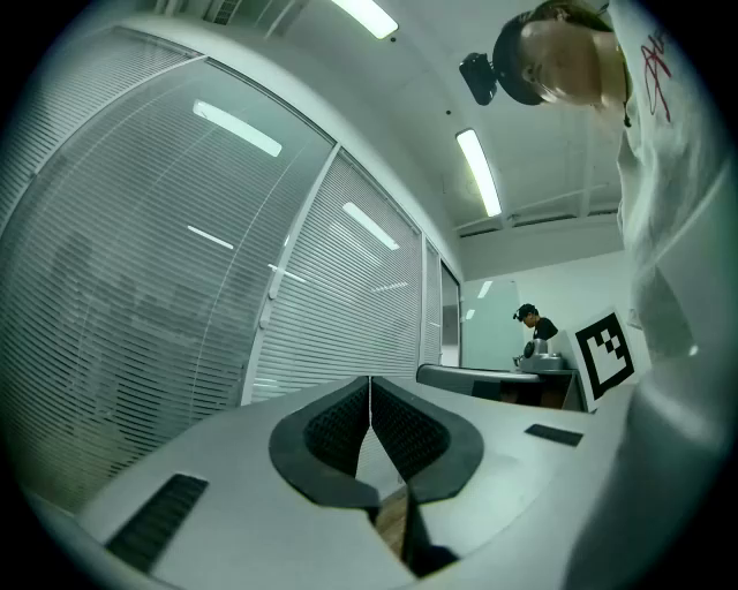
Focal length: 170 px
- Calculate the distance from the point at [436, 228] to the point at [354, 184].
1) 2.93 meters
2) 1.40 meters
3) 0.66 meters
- 2
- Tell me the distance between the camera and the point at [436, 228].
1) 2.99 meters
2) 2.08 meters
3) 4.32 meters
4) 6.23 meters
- 2
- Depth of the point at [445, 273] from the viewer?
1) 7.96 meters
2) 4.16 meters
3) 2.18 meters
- 3
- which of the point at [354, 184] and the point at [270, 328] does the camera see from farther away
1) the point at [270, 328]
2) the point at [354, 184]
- 2
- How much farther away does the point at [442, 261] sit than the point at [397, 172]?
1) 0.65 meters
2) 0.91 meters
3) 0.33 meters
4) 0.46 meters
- 4
